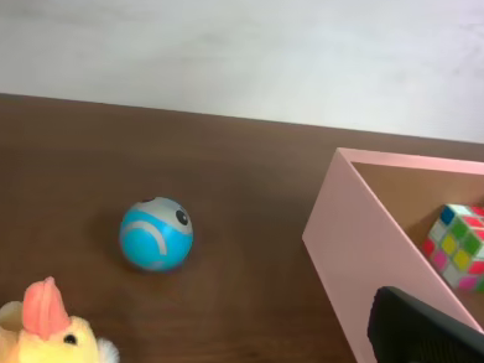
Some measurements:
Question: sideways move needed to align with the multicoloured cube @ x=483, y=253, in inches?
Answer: Right by 10.0 in

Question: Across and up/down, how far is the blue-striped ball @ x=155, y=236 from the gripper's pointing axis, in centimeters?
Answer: Left by 2.1 cm, then down by 10.4 cm

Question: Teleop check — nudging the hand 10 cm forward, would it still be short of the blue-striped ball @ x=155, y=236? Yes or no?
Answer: Yes

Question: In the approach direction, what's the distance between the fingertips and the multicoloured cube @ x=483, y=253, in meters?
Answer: 0.201 m

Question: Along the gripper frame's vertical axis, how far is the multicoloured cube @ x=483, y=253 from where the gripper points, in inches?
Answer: Down by 5.5 in

